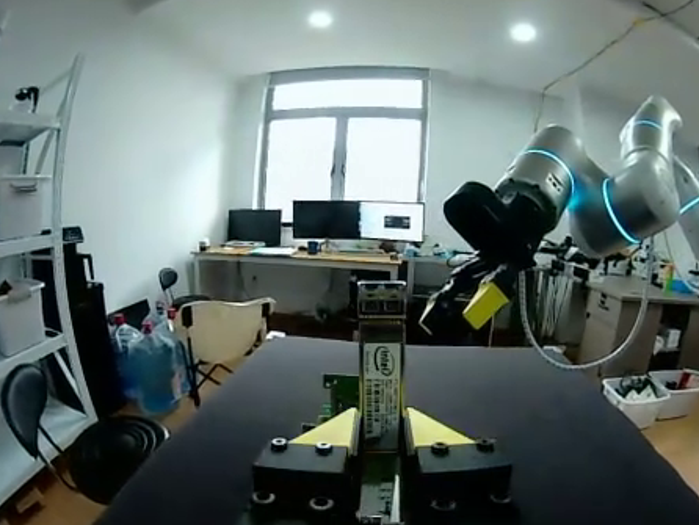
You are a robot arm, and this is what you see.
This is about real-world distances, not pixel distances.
Between the spot at (596, 177) and the spot at (397, 237), the distance is 8.2 ft.
The spot at (397, 237) is at a depth of 9.4 ft.
Seen from the camera, the spot at (137, 296) lies at a depth of 7.0 ft.
